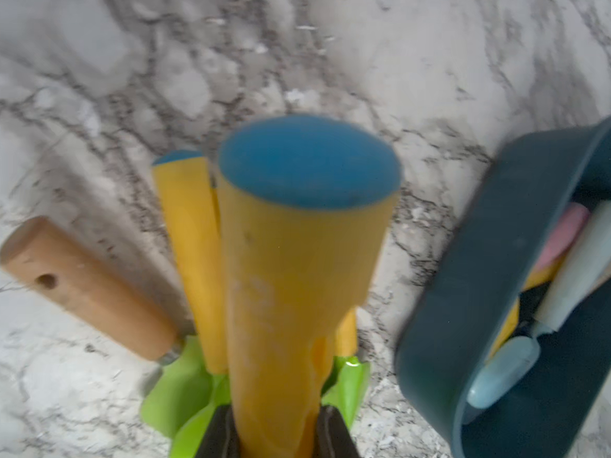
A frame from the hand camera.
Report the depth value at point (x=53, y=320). approx. 155 millimeters
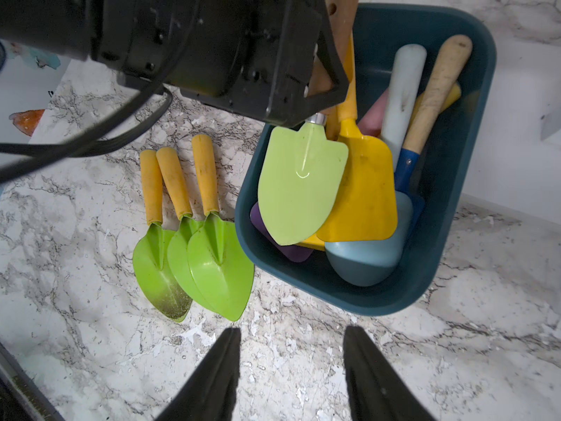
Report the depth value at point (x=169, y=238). approx. 279 millimeters
